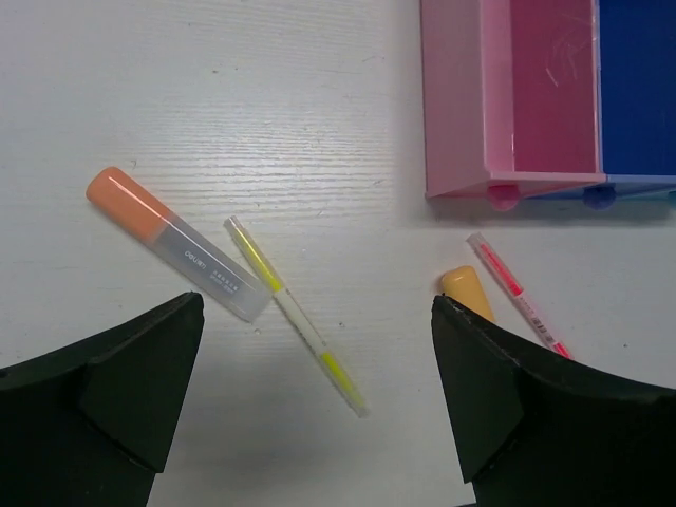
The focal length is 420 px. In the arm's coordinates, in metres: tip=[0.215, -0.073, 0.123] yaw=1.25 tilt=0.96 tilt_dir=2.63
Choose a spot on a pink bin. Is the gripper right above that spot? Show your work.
Pink bin: at (510, 63)
Where the gripper would land: (275, 292)
Error right in the image ≈ 0.164 m
Error up in the image ≈ 0.162 m
Image right, in the arm's axes = (cos(yaw), sin(yaw)) = (cos(1.25), sin(1.25)) = (0.315, 0.949)
Image up, in the arm's axes = (-sin(yaw), cos(yaw)) = (-0.949, 0.315)
Move = error right · image right + error up · image up = 0.164 · (0.315, 0.949) + 0.162 · (-0.949, 0.315) = (-0.102, 0.207) m
Target = tip + move = (0.215, -0.073) + (-0.102, 0.207) = (0.113, 0.134) m
Length of the move = √((-0.102)² + 0.207²) = 0.231 m
Lined up (within 0.02 m)? 0.231 ≥ 0.02, so no
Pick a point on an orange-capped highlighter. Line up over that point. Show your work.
Orange-capped highlighter: at (123, 200)
Where the gripper would land: (275, 292)
Error right in the image ≈ -0.087 m
Error up in the image ≈ 0.052 m
Image right, in the arm's axes = (cos(yaw), sin(yaw)) = (cos(1.25), sin(1.25)) = (0.315, 0.949)
Image up, in the arm's axes = (-sin(yaw), cos(yaw)) = (-0.949, 0.315)
Move = error right · image right + error up · image up = -0.087 · (0.315, 0.949) + 0.052 · (-0.949, 0.315) = (-0.077, -0.066) m
Target = tip + move = (0.215, -0.073) + (-0.077, -0.066) = (0.138, -0.139) m
Length of the move = √((-0.077)² + (-0.066)²) = 0.101 m
Lined up before moving (within 0.02 m)? 0.101 ≥ 0.02, so no
